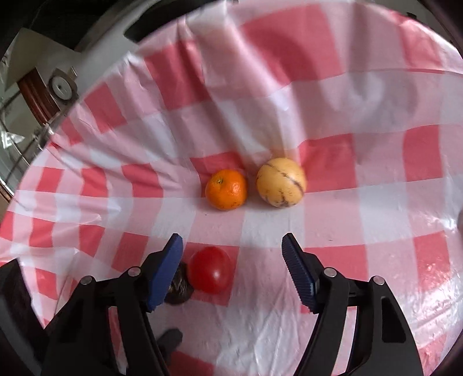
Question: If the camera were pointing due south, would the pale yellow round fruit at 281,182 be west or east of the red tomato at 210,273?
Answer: west

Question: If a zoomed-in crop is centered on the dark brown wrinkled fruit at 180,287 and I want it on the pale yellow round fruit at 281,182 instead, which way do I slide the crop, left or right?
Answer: right

